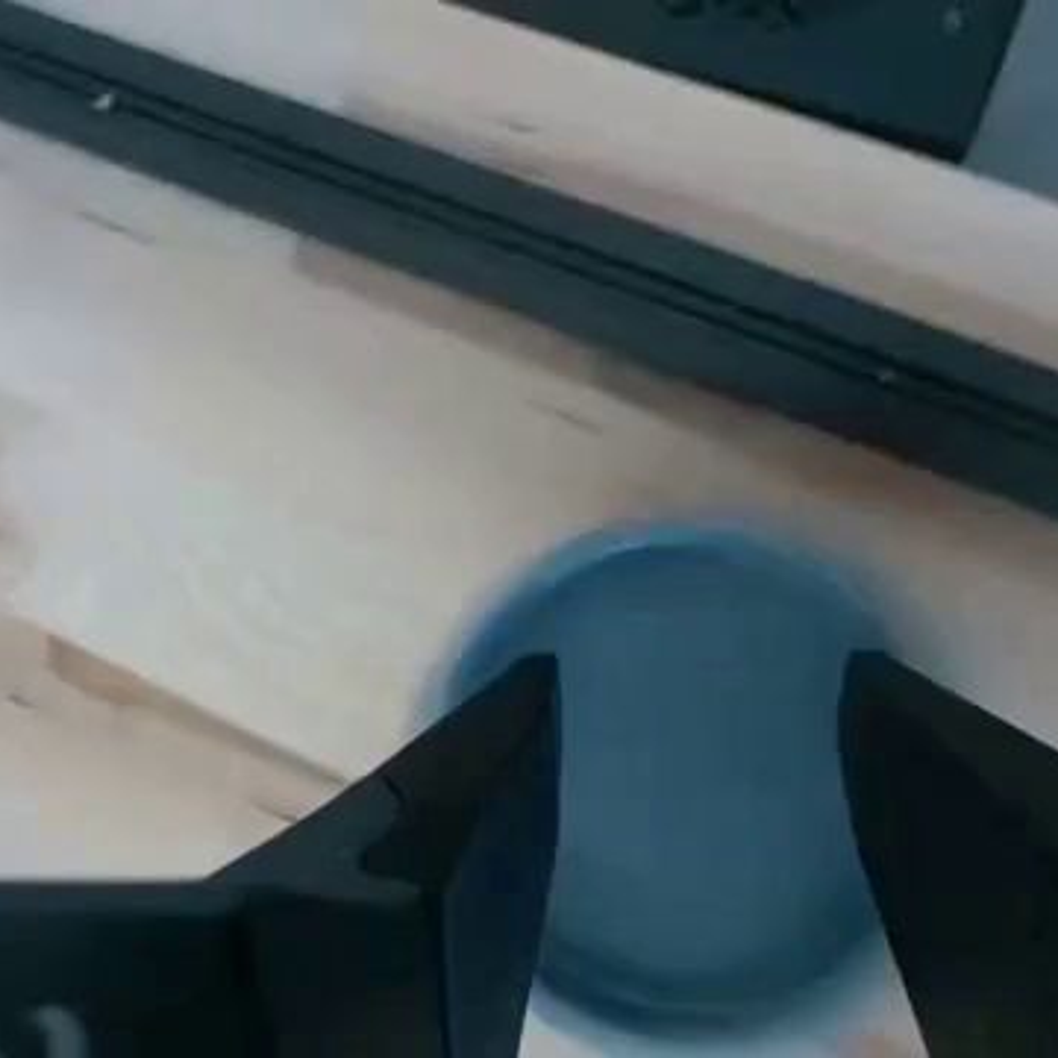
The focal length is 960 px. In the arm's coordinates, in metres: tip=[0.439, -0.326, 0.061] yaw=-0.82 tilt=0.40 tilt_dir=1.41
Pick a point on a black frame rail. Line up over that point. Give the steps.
Black frame rail: at (841, 324)
Spot straight below the gripper: (718, 675)
Error right in the image ≈ 0.014 m
Error up in the image ≈ 0.050 m
Image right, in the arm's axes = (cos(yaw), sin(yaw)) = (cos(-0.82), sin(-0.82)) = (0.682, -0.731)
Image up, in the arm's axes = (-sin(yaw), cos(yaw)) = (0.731, 0.682)
Move = error right × image right + error up × image up = 0.014 × (0.682, -0.731) + 0.050 × (0.731, 0.682) = (0.046, 0.024) m
Target = tip + move = (0.439, -0.326) + (0.046, 0.024) = (0.485, -0.302) m
Distance to move = √(0.046² + 0.024²) = 0.052 m
Lined up to begin with (within 0.02 m)? 0.052 ≥ 0.02, so no
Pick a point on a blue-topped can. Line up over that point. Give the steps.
Blue-topped can: at (674, 768)
Spot straight below the gripper: (718, 675)
Error right in the image ≈ -0.006 m
Error up in the image ≈ -0.012 m
Image right, in the arm's axes = (cos(yaw), sin(yaw)) = (cos(-0.82), sin(-0.82)) = (0.682, -0.731)
Image up, in the arm's axes = (-sin(yaw), cos(yaw)) = (0.731, 0.682)
Move = error right × image right + error up × image up = -0.006 × (0.682, -0.731) + (-0.012) × (0.731, 0.682) = (-0.013, -0.004) m
Target = tip + move = (0.439, -0.326) + (-0.013, -0.004) = (0.426, -0.330) m
Distance to move = √((-0.013)² + (-0.004)²) = 0.014 m
Lined up to begin with (within 0.02 m)? 0.014 < 0.02, so yes
